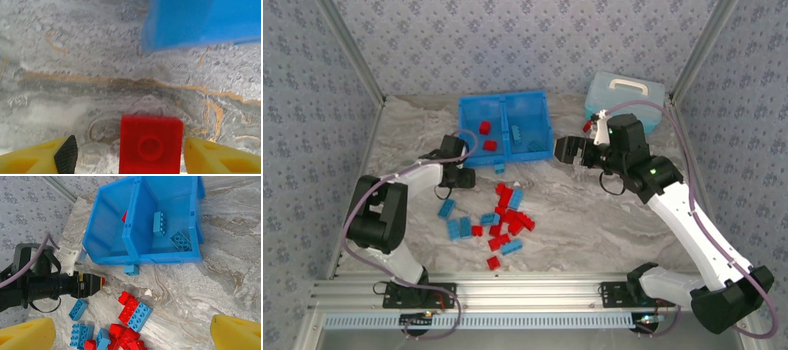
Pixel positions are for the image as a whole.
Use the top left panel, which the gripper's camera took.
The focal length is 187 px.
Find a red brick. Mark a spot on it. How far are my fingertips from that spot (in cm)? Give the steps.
Where the fingertips would meet: at (129, 148), depth ≈ 9.3 cm
Red brick: at (150, 146), depth ≈ 9.6 cm
Ahead = object depth - fingertip depth = 9.6 - 9.3 = 0.3 cm
Right of the fingertips ≈ 1.1 cm
Down from the fingertips ≈ 0.0 cm
Straight-line distance = √(ahead² + right² + down²) = √(0.3² + 1.1² + 0.0²) = 1.1 cm
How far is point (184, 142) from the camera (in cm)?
10.9
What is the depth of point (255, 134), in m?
0.109
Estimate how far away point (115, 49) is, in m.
0.106
